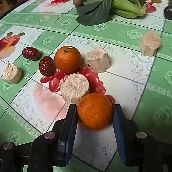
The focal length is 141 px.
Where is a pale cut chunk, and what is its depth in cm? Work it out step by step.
Pixel: (74, 87)
Edges: (61, 95), (88, 82)
Size in pixels = sqrt((88 - 61)^2 + (95 - 82)^2) = 30 px
Physical size: about 2.8 cm
Depth = focal length * physical size / size in pixels = 141 * 2.8 / 30 = 13.2 cm
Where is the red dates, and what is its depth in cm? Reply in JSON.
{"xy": [47, 65], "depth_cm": 16.5}
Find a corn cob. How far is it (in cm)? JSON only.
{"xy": [150, 44], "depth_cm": 15.5}
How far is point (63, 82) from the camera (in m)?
0.137
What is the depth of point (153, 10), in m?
0.238
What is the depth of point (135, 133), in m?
0.081
